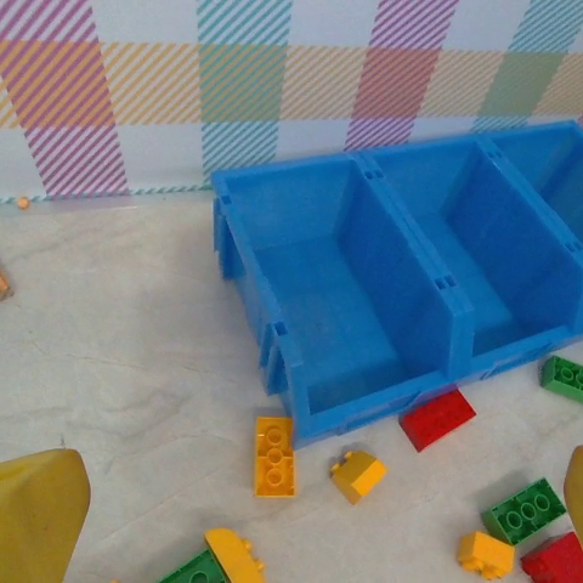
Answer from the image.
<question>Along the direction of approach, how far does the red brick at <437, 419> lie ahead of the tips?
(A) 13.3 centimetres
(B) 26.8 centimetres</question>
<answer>B</answer>
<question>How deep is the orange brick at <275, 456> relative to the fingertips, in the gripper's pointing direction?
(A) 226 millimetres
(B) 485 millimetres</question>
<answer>A</answer>
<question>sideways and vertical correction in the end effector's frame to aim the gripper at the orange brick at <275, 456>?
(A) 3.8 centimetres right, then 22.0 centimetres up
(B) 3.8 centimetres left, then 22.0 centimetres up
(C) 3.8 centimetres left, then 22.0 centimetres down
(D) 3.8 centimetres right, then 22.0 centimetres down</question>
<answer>C</answer>
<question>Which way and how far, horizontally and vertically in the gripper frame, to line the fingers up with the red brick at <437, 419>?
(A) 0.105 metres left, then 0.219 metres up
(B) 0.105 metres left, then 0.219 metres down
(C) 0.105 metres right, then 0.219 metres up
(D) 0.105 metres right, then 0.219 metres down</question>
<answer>D</answer>
